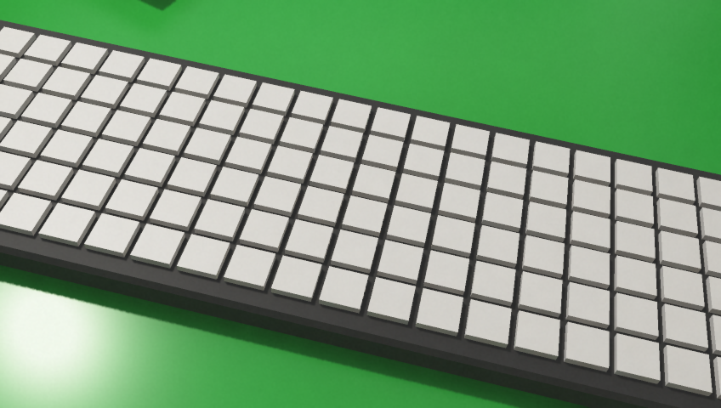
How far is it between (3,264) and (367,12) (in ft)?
0.785

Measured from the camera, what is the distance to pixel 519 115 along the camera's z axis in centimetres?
38.6

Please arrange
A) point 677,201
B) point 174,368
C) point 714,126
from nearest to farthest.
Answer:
point 174,368, point 677,201, point 714,126

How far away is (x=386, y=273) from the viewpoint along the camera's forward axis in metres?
0.295

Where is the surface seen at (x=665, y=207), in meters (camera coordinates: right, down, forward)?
(0.135, 0.002, 0.329)

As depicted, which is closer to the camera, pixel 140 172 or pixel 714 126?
pixel 140 172

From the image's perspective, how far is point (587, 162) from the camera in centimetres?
34.3

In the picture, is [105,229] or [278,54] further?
[278,54]

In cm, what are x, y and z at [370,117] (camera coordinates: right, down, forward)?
(0.5, -4.1, 35.4)

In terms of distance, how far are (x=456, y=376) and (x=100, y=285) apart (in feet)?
0.473

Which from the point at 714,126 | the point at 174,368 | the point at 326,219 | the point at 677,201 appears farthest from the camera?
the point at 714,126

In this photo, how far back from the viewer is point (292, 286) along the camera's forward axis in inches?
11.33

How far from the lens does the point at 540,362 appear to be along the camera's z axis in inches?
10.98

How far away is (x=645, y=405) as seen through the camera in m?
0.273

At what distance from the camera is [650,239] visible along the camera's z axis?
31.7 centimetres

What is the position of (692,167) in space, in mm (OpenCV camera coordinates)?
(166, -18, 373)

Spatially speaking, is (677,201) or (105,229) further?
(677,201)

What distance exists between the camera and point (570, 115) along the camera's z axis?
15.33 inches

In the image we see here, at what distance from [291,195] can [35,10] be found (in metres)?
0.201

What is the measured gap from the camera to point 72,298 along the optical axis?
29.7 centimetres

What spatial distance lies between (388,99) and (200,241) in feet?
0.447

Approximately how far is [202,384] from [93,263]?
0.210 ft

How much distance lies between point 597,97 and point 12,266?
0.974ft
